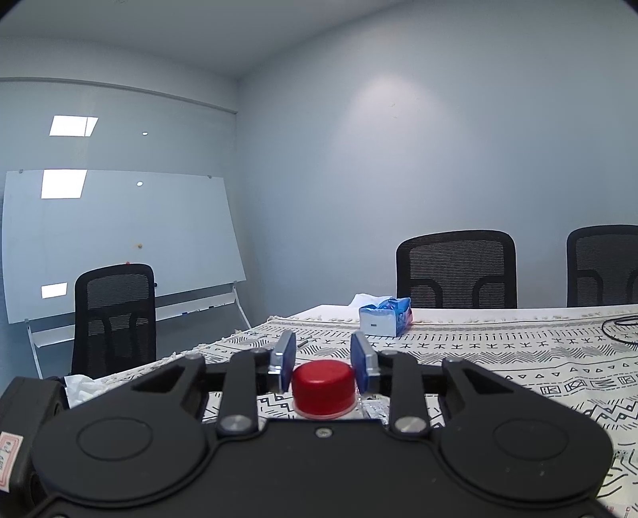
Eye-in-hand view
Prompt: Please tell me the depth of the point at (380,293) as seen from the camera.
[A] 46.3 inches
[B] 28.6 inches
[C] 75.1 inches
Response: C

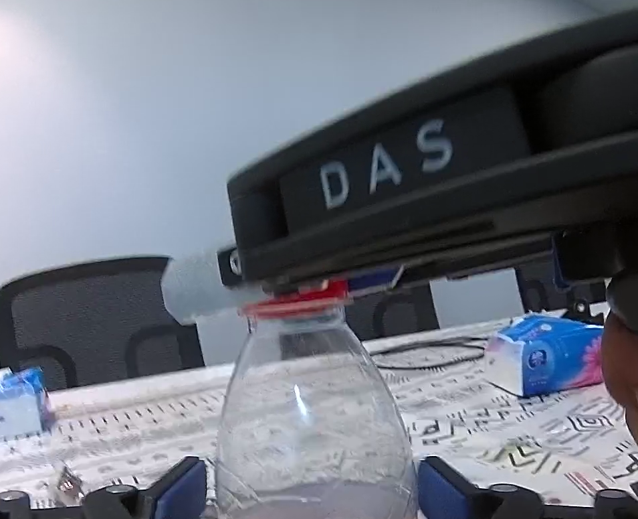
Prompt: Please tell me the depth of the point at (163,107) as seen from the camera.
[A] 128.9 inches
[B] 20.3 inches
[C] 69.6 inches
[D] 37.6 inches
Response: C

